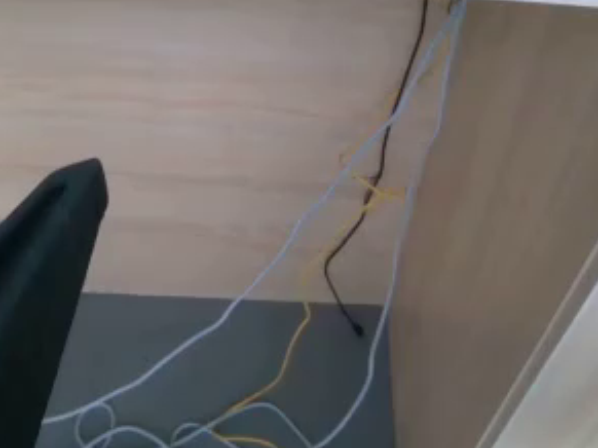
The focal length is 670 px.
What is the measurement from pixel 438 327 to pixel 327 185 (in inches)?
12.14

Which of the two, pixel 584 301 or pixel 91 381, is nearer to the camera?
pixel 584 301

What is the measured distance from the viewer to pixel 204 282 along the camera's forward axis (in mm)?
1313

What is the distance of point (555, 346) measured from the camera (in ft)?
1.79

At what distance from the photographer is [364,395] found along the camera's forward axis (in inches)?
48.13

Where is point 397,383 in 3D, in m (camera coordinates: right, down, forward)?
(0.172, 0.273, 1.193)

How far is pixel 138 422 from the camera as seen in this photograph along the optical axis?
3.890ft

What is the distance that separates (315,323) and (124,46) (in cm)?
62.9

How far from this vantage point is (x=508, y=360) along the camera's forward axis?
25.71 inches

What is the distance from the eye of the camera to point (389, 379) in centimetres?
124.7

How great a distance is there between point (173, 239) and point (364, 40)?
20.43 inches

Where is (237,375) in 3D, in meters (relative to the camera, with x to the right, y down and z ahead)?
(-0.107, 0.268, 1.244)

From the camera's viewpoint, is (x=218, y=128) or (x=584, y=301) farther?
(x=218, y=128)

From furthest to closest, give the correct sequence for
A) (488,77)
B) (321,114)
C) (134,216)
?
(134,216), (321,114), (488,77)

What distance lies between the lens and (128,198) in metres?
1.15

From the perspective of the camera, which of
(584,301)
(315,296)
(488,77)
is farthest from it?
(315,296)

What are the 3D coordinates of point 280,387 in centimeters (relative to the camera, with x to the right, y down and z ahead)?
(-3.0, 28.8, 123.1)

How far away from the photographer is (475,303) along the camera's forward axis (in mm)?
761

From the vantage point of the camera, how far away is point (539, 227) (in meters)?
0.59

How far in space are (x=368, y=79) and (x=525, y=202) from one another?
391mm

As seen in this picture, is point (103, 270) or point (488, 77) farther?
point (103, 270)

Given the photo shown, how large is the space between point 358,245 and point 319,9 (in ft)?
1.51

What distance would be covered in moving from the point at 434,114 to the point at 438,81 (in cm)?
5.8
